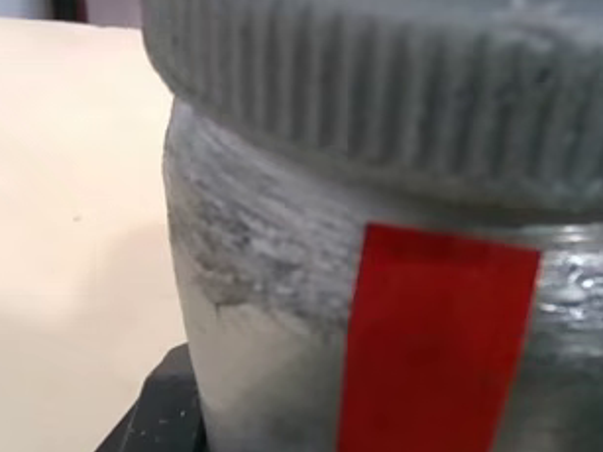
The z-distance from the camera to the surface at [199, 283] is 0.059 m.
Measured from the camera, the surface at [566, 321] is 0.051 m away.
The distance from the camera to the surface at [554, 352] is 0.051 m.
